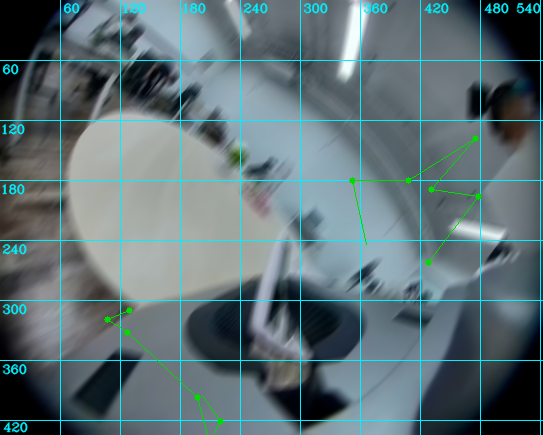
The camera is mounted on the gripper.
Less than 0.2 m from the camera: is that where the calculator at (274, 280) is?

Yes

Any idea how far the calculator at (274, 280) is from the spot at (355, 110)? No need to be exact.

3.6 m

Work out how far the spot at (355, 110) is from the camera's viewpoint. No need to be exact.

2.1 m

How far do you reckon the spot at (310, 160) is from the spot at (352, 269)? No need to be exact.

2.9 m

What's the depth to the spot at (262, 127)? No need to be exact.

2.9 m

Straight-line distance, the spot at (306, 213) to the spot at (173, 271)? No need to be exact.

2.4 m

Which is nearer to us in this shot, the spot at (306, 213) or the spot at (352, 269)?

The spot at (306, 213)

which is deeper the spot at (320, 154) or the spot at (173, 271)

The spot at (320, 154)

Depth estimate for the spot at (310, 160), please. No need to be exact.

2.8 m

